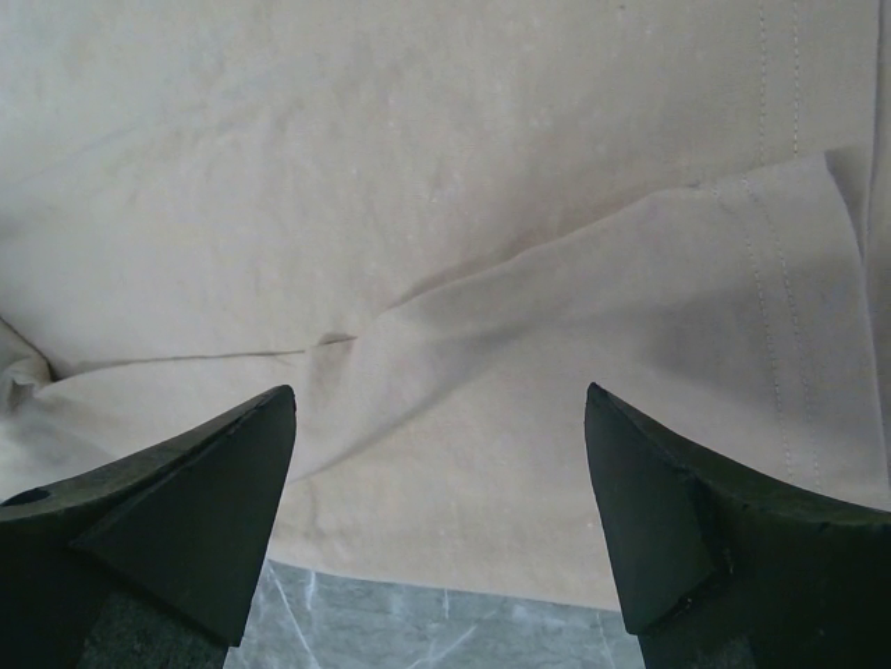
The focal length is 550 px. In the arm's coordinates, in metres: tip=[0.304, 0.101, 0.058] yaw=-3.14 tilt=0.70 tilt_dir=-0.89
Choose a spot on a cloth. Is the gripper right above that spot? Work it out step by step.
Cloth: pixel (437, 216)
Where the gripper would land: (505, 344)
Offset right in the image ≈ -0.026 m
Offset up in the image ≈ 0.042 m
Image right, in the arm's axes = (cos(yaw), sin(yaw)) = (cos(-3.14), sin(-3.14)) = (-1.000, -0.002)
Image up, in the arm's axes = (-sin(yaw), cos(yaw)) = (0.002, -1.000)
Move = offset right × image right + offset up × image up = -0.026 × (-1.000, -0.002) + 0.042 × (0.002, -1.000) = (0.026, -0.042) m
New position = tip + move = (0.304, 0.101) + (0.026, -0.042) = (0.330, 0.059) m
Distance to move = √(0.026² + (-0.042)²) = 0.049 m
Lined up (within 0.02 m)? 0.049 ≥ 0.02, so no
